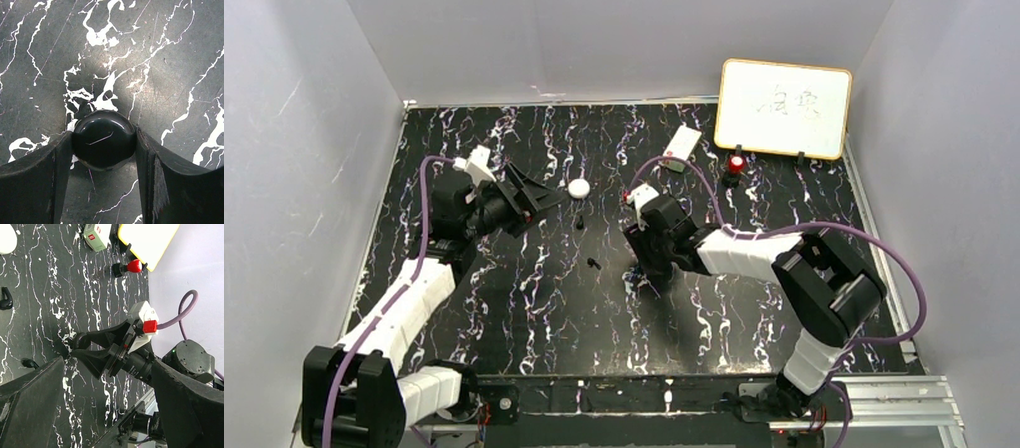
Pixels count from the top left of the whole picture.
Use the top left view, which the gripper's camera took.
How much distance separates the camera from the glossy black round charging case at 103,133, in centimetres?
about 13.2 centimetres

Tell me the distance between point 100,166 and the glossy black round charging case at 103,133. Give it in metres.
about 0.026 metres

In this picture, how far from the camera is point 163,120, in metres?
about 0.153 metres

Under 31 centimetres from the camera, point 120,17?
yes

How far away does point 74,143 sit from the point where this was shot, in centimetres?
about 13.9 centimetres

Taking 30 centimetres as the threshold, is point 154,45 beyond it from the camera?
no

